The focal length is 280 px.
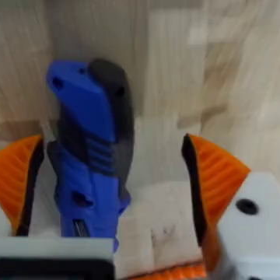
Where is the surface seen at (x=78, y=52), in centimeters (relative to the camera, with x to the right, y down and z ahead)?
(-3.9, -5.5, 17.4)

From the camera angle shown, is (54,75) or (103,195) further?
(103,195)

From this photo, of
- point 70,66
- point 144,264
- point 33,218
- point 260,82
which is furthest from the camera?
point 144,264

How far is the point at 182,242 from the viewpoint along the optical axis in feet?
1.11

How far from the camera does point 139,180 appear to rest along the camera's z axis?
0.26 m

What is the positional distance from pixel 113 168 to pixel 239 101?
0.12m

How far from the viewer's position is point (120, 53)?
0.18m

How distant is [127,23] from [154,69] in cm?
3.7

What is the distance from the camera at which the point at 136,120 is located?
218 mm

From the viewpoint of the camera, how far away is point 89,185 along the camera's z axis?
181 millimetres

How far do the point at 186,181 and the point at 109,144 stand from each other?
0.438 ft

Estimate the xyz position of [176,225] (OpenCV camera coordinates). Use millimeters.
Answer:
(38, 92, 315)

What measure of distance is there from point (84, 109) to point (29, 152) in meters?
0.05

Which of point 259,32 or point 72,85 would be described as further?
point 259,32

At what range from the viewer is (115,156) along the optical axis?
0.17 metres

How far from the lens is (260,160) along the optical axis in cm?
28.1

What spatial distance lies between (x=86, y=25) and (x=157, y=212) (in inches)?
7.72

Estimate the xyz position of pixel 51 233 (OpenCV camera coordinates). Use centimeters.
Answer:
(-8.9, 9.4, 27.7)

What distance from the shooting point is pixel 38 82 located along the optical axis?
180 mm

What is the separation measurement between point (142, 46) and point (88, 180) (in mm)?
92

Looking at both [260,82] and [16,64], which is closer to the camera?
[16,64]

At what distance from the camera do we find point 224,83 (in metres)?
0.22

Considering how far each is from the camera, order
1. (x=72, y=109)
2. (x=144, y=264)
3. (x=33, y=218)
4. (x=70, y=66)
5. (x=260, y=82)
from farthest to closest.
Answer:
(x=144, y=264)
(x=33, y=218)
(x=260, y=82)
(x=70, y=66)
(x=72, y=109)
